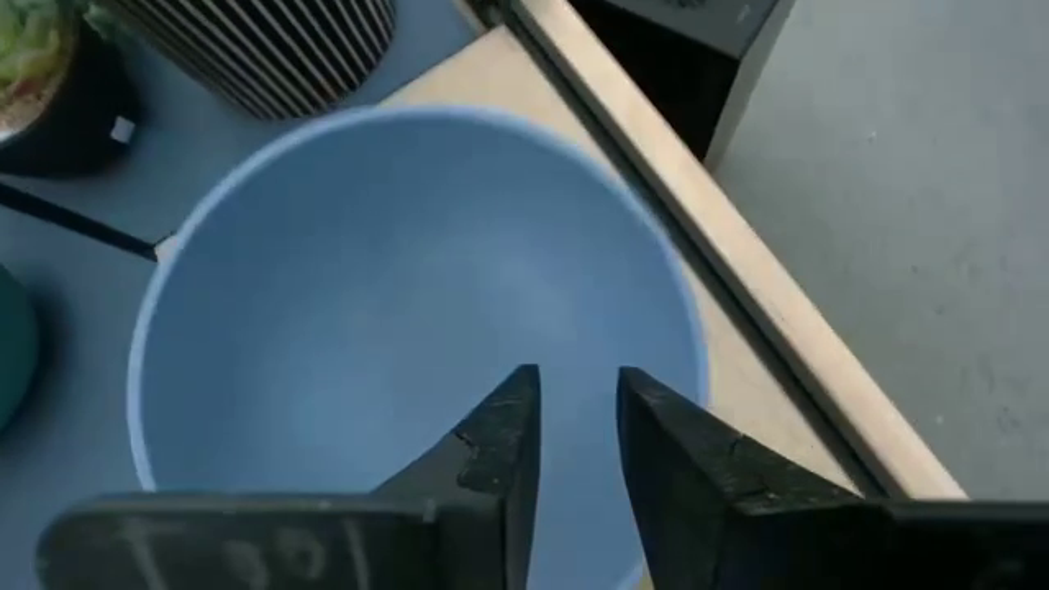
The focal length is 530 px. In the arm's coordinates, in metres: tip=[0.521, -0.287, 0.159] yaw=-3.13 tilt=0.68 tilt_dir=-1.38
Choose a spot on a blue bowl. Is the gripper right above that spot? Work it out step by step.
Blue bowl: at (412, 279)
Spot straight below the gripper: (590, 421)
Gap right in the picture: about -0.071 m
Gap up in the picture: about 0.058 m
Picture right, in the arm's axes = (cos(yaw), sin(yaw)) = (cos(-3.13), sin(-3.13)) = (-1.000, -0.012)
Picture up, in the arm's axes = (-sin(yaw), cos(yaw)) = (0.012, -1.000)
Move = gap right * picture right + gap up * picture up = -0.071 * (-1.000, -0.012) + 0.058 * (0.012, -1.000) = (0.072, -0.057) m
Target = tip + move = (0.521, -0.287) + (0.072, -0.057) = (0.593, -0.344) m
Length of the move = sqrt(0.072^2 + (-0.057)^2) = 0.092 m
Lined up (within 0.02 m)? 0.092 >= 0.02, so no
